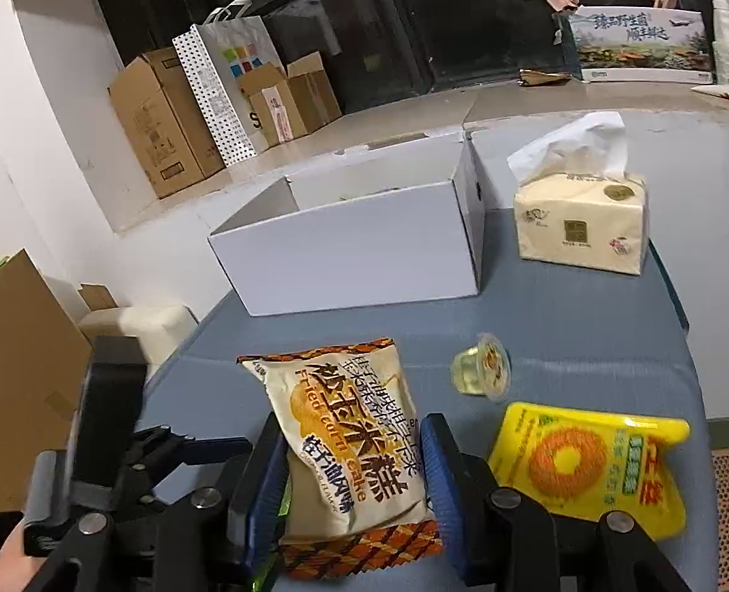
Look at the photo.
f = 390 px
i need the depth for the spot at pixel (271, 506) 78 mm
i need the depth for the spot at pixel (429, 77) 938 mm
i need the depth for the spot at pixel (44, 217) 1005 mm
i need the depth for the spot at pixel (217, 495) 73 mm
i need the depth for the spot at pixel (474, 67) 881 mm
